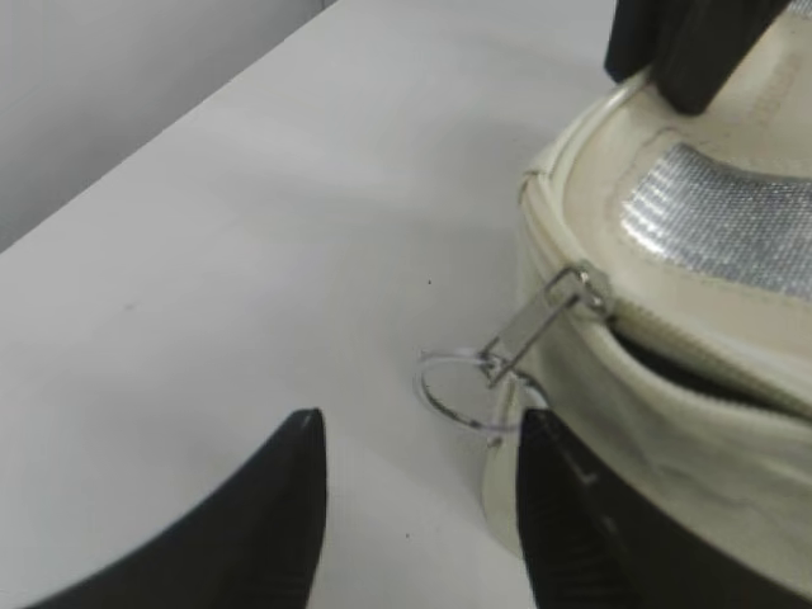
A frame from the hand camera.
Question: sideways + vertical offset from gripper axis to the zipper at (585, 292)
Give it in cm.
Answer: It's 3 cm to the right and 3 cm up.

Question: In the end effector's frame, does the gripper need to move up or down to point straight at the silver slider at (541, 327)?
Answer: You'd move up.

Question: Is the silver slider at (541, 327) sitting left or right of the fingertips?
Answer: right

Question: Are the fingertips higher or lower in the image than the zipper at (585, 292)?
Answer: In the image, the fingertips appear lower than the zipper at (585, 292).

